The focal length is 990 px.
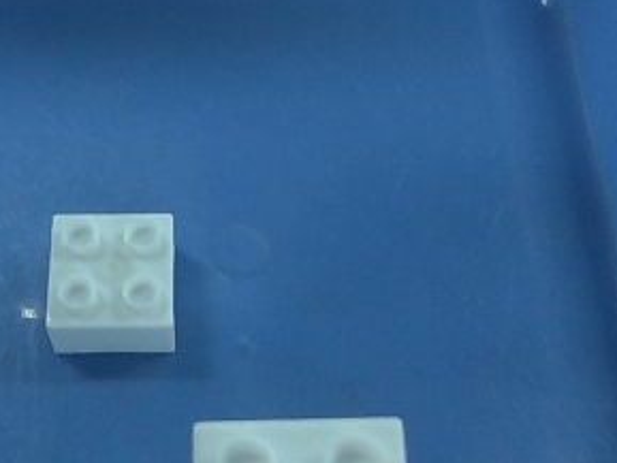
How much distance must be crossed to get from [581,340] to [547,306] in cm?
1.3

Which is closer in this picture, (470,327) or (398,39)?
(470,327)

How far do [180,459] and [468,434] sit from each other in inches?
2.96

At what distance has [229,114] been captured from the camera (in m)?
0.302

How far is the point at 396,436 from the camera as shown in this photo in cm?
15.5

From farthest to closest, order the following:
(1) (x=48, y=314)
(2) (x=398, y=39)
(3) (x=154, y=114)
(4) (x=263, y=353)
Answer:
1. (2) (x=398, y=39)
2. (3) (x=154, y=114)
3. (4) (x=263, y=353)
4. (1) (x=48, y=314)

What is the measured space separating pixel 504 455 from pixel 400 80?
0.119 metres

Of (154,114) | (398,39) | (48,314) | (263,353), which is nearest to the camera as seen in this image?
(48,314)

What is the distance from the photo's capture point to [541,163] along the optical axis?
305mm

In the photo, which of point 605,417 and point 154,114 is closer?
point 605,417

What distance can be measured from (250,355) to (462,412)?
0.057m

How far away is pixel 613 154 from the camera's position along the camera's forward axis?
0.996 feet

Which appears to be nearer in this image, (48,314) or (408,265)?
(48,314)

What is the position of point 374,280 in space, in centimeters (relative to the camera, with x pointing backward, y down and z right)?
(-28.2, 1.4, 1.8)

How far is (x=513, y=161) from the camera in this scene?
304 millimetres

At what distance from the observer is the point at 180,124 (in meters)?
0.299

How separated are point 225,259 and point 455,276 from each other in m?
0.065

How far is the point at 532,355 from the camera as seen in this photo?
27.7 centimetres

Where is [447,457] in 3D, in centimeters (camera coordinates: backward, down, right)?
(-26.2, 5.8, 3.5)

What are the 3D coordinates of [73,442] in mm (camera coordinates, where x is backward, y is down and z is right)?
(-252, 54, -60)

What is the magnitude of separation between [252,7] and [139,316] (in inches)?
4.81

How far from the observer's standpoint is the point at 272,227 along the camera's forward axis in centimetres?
28.6

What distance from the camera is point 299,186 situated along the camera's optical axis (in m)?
0.293
